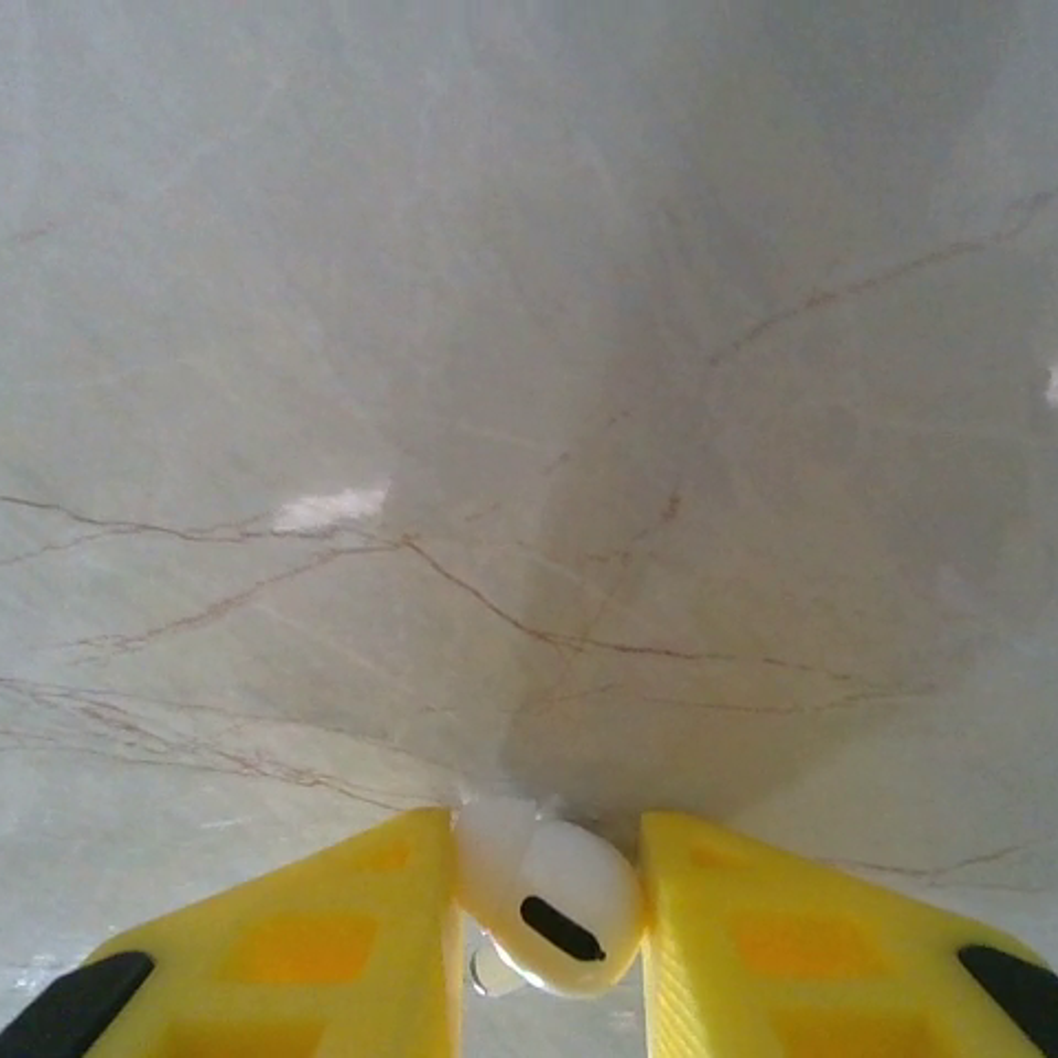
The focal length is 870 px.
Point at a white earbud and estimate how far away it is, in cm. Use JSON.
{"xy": [549, 887], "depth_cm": 8.8}
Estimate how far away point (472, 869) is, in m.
0.090
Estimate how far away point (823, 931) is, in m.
0.070
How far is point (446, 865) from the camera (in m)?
0.080
